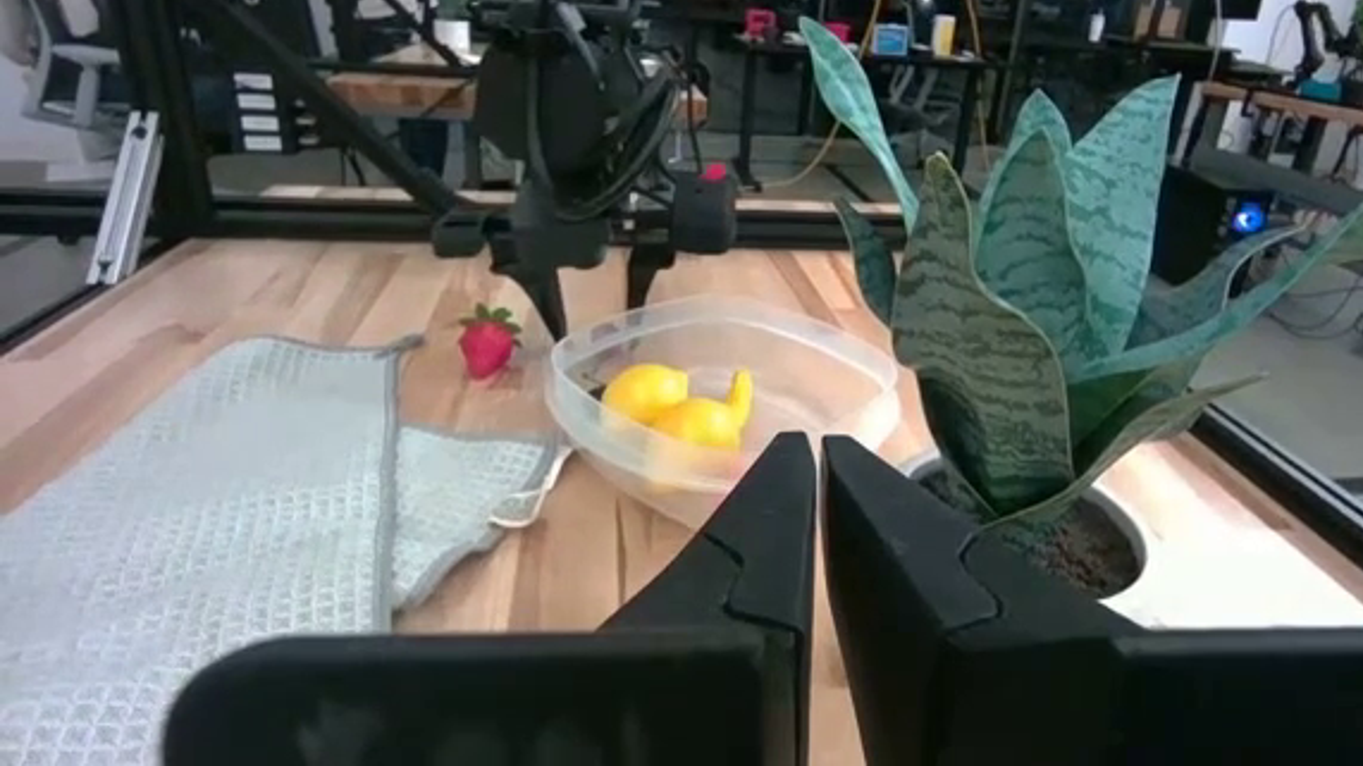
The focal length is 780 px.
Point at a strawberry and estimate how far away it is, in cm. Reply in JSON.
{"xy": [490, 337], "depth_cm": 48.6}
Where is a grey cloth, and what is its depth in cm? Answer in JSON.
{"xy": [208, 540], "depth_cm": 32.6}
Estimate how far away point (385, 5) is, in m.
1.788
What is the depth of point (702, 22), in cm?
402.7
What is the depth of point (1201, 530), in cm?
40.1
